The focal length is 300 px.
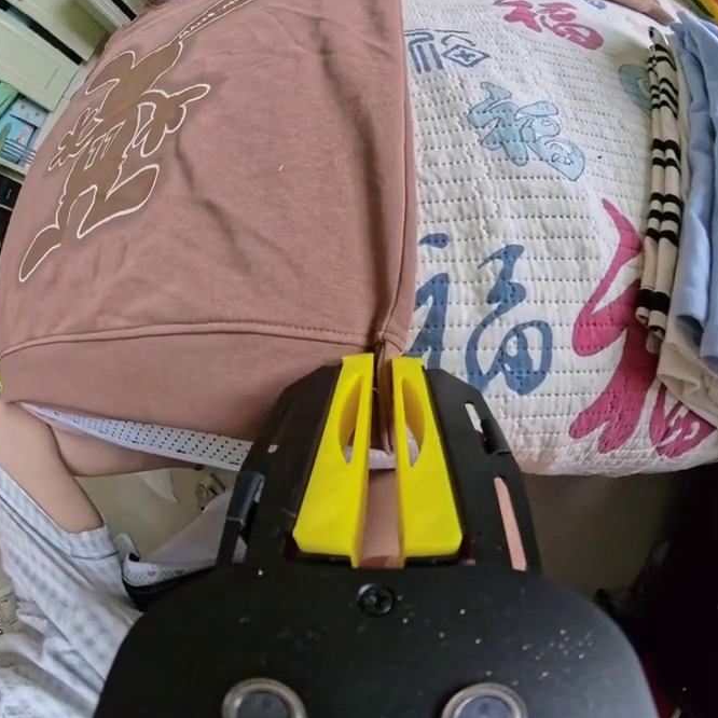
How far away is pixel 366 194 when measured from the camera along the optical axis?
0.507 ft

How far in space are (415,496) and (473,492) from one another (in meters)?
0.014

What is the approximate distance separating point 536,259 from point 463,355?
73 mm

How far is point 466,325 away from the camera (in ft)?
0.521

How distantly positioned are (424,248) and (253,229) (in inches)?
3.92

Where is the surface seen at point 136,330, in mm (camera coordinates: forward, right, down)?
(166, -144, -19)

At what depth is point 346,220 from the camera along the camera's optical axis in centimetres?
15.6

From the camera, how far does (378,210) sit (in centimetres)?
15.3

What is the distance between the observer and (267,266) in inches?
6.26

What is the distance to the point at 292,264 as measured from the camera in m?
0.158

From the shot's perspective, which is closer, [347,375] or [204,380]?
[347,375]

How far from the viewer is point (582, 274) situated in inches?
5.66

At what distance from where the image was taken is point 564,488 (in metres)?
0.556

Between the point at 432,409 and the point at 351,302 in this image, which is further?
the point at 351,302

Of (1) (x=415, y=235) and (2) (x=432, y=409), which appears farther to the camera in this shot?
(1) (x=415, y=235)

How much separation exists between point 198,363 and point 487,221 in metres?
0.186

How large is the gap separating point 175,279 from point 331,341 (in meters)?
0.108

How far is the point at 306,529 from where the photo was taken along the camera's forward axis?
6.1 cm

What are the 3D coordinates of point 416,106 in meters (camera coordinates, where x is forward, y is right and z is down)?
(0.168, 0.038, -0.177)

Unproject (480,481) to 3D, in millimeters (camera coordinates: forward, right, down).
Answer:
(68, 30, 30)

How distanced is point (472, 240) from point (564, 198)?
68 mm
